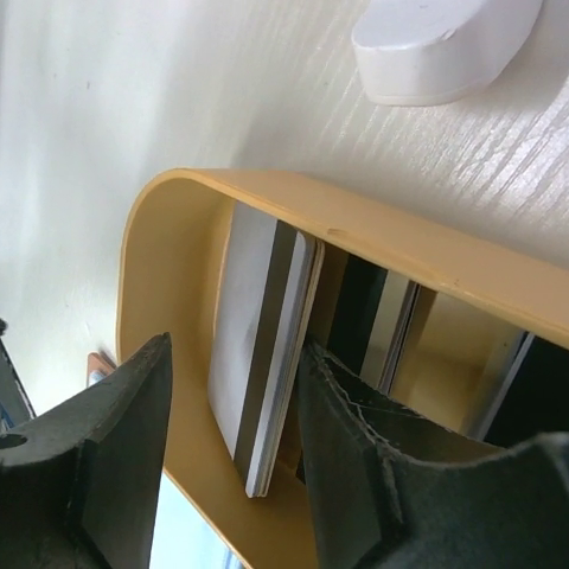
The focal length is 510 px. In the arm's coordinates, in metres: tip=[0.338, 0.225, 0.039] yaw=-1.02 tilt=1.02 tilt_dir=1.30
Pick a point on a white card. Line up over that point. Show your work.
White card: pixel (257, 345)
Going straight down, the gripper lands at: (245, 339)
Error right in the picture ≈ 0.006 m
Error up in the picture ≈ 0.000 m
Picture right, in the arm's axes = (cos(yaw), sin(yaw)) = (cos(-1.02), sin(-1.02)) = (0.523, -0.852)
Picture up, in the arm's axes = (-sin(yaw), cos(yaw)) = (0.852, 0.523)
Move = error right × picture right + error up × picture up = 0.006 × (0.523, -0.852) + 0.000 × (0.852, 0.523) = (0.003, -0.005) m
New position = tip + move = (0.338, 0.225) + (0.003, -0.005) = (0.341, 0.220) m
Length of the move = √(0.003² + (-0.005)²) = 0.006 m
Lined up already (within 0.02 m)? 0.006 < 0.02, so yes
